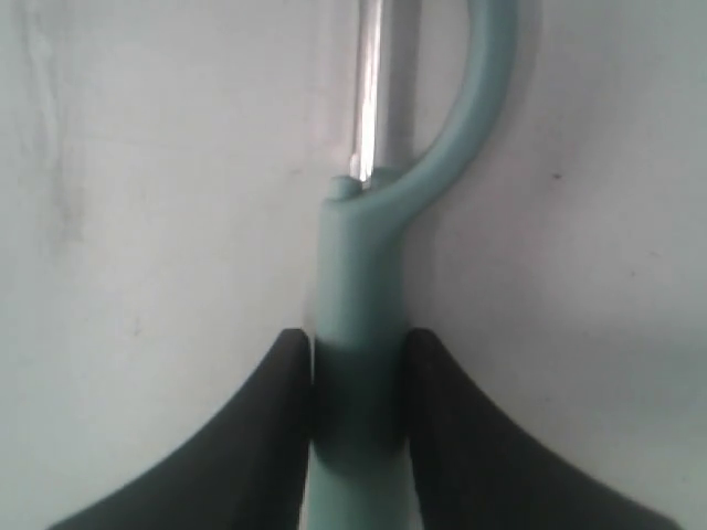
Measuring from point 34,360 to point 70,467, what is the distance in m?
0.030

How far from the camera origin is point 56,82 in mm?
112

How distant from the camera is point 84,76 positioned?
0.364 feet

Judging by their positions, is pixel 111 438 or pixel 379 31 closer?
pixel 379 31

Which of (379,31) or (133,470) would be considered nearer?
(379,31)

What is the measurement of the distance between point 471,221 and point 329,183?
3.1cm

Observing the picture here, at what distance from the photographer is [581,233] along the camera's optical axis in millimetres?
114

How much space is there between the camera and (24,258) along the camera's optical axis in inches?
4.82

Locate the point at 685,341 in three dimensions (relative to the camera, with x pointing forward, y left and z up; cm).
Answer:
(11.9, -7.2, -2.2)

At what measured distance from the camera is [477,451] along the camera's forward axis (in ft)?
0.239

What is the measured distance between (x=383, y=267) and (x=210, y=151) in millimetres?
43

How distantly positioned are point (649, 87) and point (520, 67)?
0.025 metres

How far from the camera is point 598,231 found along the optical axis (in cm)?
11.4

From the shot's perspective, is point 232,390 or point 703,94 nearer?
point 703,94

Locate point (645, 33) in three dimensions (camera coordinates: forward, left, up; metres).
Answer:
(0.103, -0.055, 0.039)

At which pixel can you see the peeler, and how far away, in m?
(356, 276), 0.108 m

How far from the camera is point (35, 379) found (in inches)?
5.14

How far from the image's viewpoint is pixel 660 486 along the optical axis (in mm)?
130
